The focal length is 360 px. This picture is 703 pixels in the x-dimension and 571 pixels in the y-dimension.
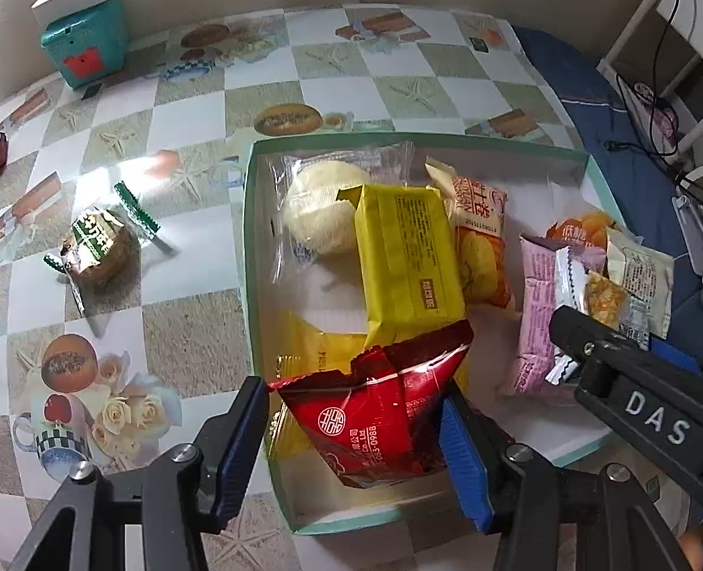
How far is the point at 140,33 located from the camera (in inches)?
11.00

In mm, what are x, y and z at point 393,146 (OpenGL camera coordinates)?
(27, 91, -221)

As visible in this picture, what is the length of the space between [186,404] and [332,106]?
243mm

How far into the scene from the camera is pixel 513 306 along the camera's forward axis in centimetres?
19.7

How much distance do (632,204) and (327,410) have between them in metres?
0.375

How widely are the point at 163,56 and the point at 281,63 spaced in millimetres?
132

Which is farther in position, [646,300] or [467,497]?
[646,300]

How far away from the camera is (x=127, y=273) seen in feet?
0.658

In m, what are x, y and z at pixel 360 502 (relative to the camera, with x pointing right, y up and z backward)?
(0.006, -0.120, -0.171)

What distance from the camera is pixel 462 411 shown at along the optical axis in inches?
3.63

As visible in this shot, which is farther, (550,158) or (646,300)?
(550,158)

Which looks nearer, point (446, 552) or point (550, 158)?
point (446, 552)

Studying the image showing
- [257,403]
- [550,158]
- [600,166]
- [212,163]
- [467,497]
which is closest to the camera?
[467,497]

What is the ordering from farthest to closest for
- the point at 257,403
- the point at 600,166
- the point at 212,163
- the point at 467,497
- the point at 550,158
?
the point at 600,166 > the point at 550,158 > the point at 212,163 > the point at 257,403 > the point at 467,497

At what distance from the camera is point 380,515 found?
157mm

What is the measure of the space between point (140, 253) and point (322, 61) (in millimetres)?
232

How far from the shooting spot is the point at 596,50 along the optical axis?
0.415 metres

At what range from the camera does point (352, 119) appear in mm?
262

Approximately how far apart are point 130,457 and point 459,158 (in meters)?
0.297

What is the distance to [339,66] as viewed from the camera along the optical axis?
0.285 m

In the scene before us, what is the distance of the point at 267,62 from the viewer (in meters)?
0.279

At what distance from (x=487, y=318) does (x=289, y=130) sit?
196mm

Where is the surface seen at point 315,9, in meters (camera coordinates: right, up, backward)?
(-0.038, 0.305, -0.307)
